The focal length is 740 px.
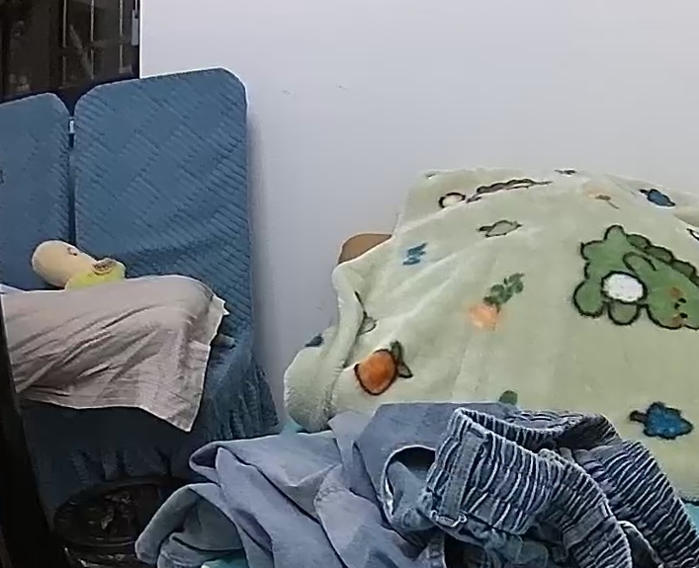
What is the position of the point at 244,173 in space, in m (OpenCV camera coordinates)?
(-0.186, -0.199, 1.289)

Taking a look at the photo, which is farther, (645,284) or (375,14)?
(375,14)

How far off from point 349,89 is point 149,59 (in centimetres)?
40.2

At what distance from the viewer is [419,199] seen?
3.820 ft

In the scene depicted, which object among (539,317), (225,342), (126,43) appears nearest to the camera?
(539,317)

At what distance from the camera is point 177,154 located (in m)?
1.275

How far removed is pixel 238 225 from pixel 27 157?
0.443m

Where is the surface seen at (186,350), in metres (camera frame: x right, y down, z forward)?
(-0.213, 0.081, 0.941)

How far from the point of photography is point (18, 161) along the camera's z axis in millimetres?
1292

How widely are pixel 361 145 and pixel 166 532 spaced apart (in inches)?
34.12

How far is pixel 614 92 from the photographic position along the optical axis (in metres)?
1.193

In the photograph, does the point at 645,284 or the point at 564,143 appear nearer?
the point at 645,284

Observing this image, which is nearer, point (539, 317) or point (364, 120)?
point (539, 317)

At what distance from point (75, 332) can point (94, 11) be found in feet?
2.818

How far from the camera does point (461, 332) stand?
75.9 centimetres

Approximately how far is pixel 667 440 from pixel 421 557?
1.090 ft

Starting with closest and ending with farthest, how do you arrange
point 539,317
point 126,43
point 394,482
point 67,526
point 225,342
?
point 394,482
point 539,317
point 67,526
point 225,342
point 126,43

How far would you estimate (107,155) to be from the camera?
1.286 m

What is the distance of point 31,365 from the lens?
922 millimetres

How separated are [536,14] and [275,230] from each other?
0.605 m

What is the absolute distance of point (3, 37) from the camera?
150.5 centimetres

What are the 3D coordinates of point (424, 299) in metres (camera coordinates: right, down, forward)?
(0.082, 0.017, 0.807)

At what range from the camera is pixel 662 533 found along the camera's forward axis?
408 mm
